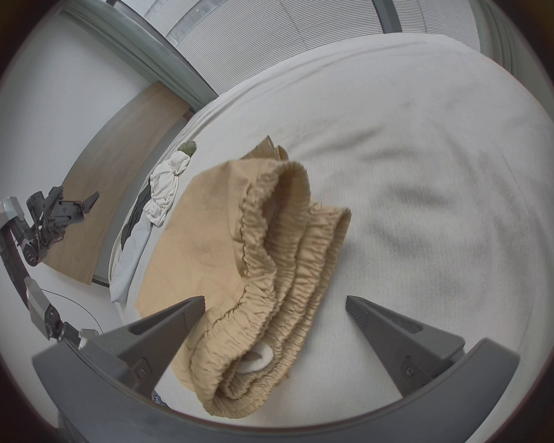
distance from camera to point (325,326) (meters): 0.087
distance from camera to point (349,213) (meters): 0.089
distance from camera to point (402,199) (meters): 0.092
distance from camera to point (284,118) (meters): 0.231
distance from camera to point (164,267) (meters): 0.164
distance from camera to point (301,356) (meters): 0.084
point (175,203) camera depth (meters): 0.326
spatial distance point (301,356) to point (175,203) (meters): 0.385
